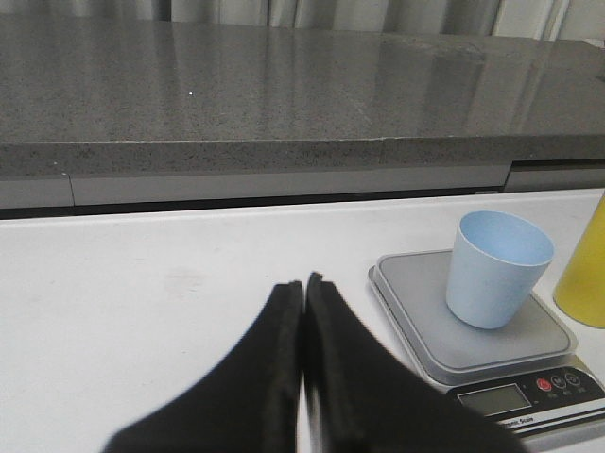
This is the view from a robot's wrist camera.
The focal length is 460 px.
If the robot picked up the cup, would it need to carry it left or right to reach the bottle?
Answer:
right
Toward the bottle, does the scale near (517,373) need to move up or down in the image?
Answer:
up
